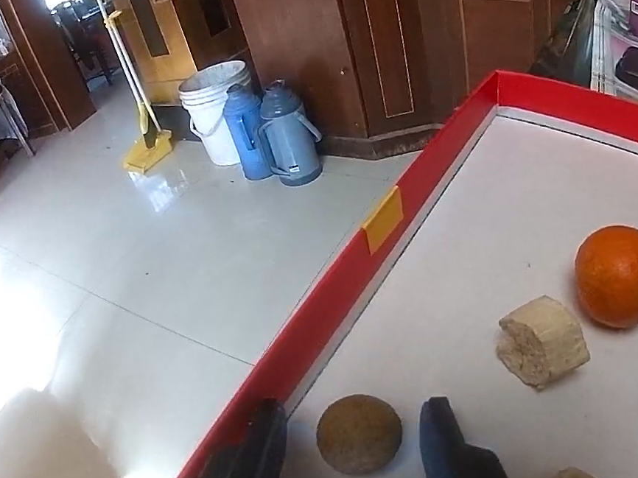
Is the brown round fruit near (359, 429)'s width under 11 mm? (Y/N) N.
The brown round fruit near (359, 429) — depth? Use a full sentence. From the viewpoint of this photo, the brown round fruit near (359, 429) is 116 mm away.
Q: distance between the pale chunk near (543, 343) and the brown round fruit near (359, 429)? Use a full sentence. The vector from the pale chunk near (543, 343) to the brown round fruit near (359, 429) has a length of 55 mm.
